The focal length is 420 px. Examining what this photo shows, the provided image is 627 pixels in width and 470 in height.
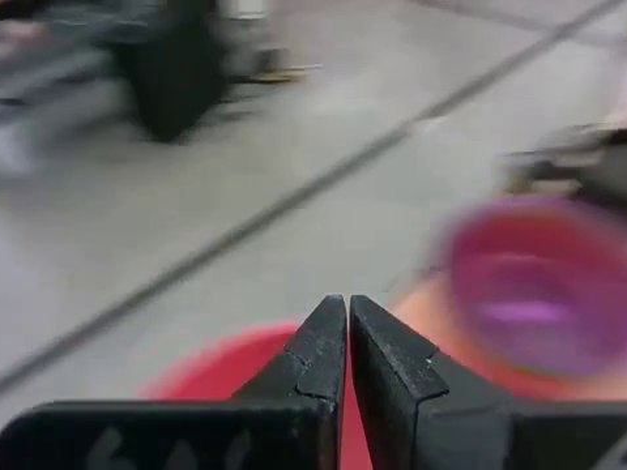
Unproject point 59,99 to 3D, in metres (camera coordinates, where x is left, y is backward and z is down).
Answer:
(1.729, -2.837, -0.919)

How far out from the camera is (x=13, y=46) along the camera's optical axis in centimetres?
219.4

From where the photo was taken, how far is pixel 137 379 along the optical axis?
4.611ft

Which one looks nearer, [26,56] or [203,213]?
[203,213]

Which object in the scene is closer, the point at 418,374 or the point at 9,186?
the point at 418,374

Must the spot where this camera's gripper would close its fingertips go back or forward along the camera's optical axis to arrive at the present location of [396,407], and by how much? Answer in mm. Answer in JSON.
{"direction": "back", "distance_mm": 44}

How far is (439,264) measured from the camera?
9.84 inches

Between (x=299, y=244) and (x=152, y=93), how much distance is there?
1.136 metres

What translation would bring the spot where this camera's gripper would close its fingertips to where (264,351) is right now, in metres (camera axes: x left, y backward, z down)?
(0.030, -0.076, 0.031)

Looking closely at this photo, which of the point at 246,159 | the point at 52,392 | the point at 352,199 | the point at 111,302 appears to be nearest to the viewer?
the point at 52,392

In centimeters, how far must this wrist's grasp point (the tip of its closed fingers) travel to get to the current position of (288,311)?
142.4

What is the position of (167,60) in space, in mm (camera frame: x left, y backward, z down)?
(743, -2143, -888)

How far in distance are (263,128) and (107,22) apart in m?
0.930

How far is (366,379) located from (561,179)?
19.04 inches

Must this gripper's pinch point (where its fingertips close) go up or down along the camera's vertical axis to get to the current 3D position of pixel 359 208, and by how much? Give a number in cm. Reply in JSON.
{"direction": "up", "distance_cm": 13.4}

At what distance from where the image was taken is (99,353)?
1498 mm

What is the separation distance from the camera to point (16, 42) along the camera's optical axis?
86.75 inches

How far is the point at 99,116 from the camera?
8.688ft

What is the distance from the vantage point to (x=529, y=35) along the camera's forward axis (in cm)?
268.5

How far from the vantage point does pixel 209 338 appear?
147.2cm

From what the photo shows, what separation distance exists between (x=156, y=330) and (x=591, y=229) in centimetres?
151.8

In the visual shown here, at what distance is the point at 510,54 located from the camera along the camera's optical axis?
255.9 cm

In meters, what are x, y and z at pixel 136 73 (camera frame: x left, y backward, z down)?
(0.868, -2.058, -0.790)

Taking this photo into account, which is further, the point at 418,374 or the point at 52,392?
the point at 52,392

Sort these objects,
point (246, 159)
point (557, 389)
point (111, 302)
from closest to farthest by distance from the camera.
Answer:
point (557, 389), point (111, 302), point (246, 159)

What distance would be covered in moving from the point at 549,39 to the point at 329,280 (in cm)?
218.9

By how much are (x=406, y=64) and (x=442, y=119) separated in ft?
2.076
